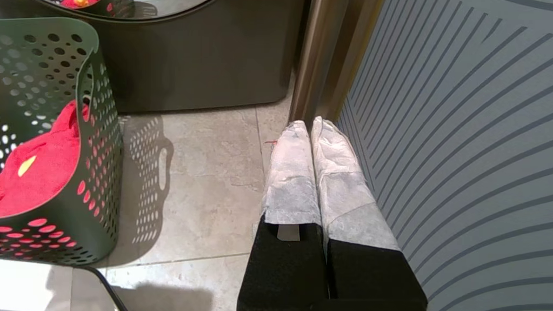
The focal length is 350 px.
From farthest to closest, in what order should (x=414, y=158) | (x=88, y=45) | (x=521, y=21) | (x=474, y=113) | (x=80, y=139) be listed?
(x=88, y=45) → (x=80, y=139) → (x=414, y=158) → (x=474, y=113) → (x=521, y=21)

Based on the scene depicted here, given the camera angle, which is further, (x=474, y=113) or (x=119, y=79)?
(x=119, y=79)

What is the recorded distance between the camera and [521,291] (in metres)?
0.22

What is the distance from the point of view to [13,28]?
23.92 inches

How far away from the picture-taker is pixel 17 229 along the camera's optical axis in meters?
0.45

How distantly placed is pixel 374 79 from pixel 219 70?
1.669 feet

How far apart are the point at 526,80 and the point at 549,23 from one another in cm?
3.1

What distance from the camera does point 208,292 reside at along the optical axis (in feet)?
2.21

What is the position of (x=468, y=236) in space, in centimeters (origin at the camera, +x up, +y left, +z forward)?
(-5.9, -14.0, 25.3)

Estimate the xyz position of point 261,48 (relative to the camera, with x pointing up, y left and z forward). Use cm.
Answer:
(23.5, 3.5, 76.0)

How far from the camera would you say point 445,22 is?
0.796 feet

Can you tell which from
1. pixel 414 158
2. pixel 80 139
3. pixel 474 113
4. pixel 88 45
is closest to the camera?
pixel 474 113

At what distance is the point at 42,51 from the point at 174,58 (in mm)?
238

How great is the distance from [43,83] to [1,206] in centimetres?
26.4

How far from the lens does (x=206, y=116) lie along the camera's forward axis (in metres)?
0.91

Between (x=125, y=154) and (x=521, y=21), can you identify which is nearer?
(x=521, y=21)

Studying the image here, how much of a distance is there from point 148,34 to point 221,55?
0.499 feet

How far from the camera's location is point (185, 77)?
2.569ft

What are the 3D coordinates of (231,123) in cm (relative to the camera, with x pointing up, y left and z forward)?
(8.3, 11.8, 90.7)

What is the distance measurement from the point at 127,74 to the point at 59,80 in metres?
0.13

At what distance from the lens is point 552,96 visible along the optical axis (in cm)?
18.0

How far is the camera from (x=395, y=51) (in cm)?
30.5

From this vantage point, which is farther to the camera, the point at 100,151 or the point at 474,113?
the point at 100,151
